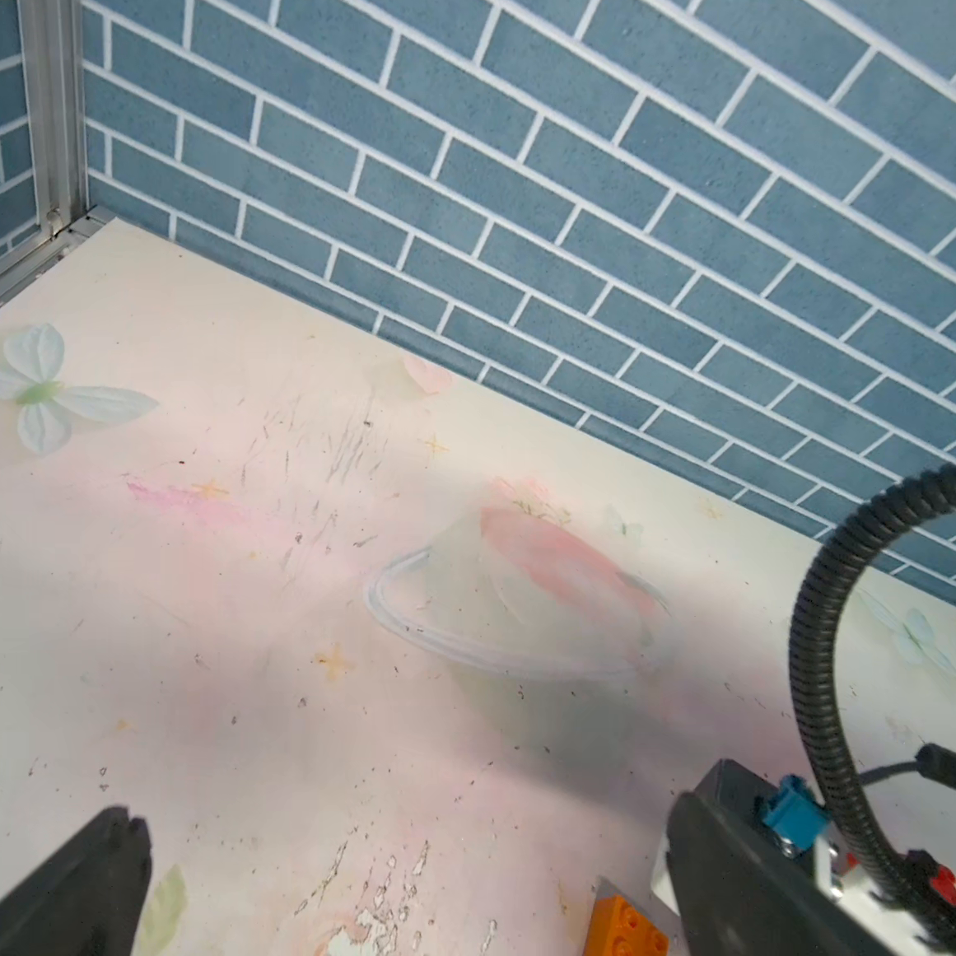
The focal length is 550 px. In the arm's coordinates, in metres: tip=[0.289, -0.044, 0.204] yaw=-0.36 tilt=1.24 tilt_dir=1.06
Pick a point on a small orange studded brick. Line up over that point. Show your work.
Small orange studded brick: pixel (613, 923)
Spot straight below the gripper: (216, 945)
Offset right in the image ≈ 0.190 m
Offset up in the image ≈ 0.013 m
Image right, in the arm's axes = (cos(yaw), sin(yaw)) = (cos(-0.36), sin(-0.36)) = (0.936, -0.352)
Image up, in the arm's axes = (-sin(yaw), cos(yaw)) = (0.352, 0.936)
Move = offset right * image right + offset up * image up = 0.190 * (0.936, -0.352) + 0.013 * (0.352, 0.936) = (0.182, -0.055) m
Goal = tip + move = (0.289, -0.044) + (0.182, -0.055) = (0.471, -0.099) m
Distance to move = sqrt(0.182^2 + (-0.055)^2) = 0.190 m
Lined up already (within 0.02 m)? 0.190 >= 0.02, so no
